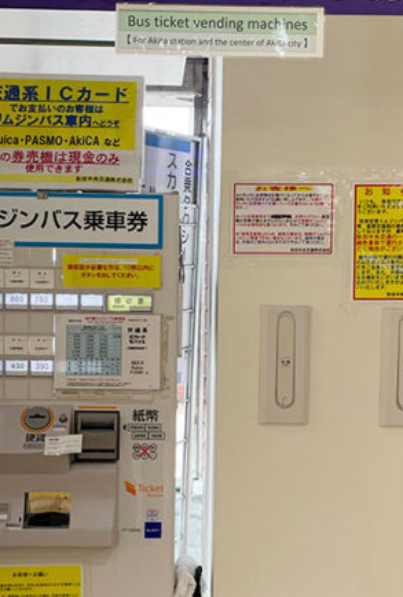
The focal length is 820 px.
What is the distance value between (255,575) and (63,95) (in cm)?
156

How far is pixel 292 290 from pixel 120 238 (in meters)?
0.57

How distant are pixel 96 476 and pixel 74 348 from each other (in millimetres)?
362

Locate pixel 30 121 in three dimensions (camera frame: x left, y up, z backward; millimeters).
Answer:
(495, 510, -2353)

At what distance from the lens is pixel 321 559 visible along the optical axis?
2559mm

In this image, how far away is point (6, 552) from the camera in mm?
2299

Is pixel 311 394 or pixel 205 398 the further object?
pixel 205 398

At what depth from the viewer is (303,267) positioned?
252cm

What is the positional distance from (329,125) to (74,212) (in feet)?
2.69

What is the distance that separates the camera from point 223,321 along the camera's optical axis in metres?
2.51

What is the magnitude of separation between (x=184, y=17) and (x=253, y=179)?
70cm

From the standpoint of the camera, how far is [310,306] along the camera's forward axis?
252cm

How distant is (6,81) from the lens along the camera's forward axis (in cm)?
237

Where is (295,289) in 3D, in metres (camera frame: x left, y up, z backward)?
(-0.28, 0.03, -2.52)

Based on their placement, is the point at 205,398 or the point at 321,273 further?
the point at 205,398

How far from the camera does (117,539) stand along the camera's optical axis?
233cm

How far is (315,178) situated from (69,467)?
1.12 metres

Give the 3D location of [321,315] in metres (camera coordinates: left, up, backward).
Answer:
(-0.36, -0.05, -2.53)

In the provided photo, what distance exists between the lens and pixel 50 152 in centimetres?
235

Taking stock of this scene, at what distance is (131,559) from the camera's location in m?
2.35

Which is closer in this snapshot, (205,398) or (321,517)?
(321,517)
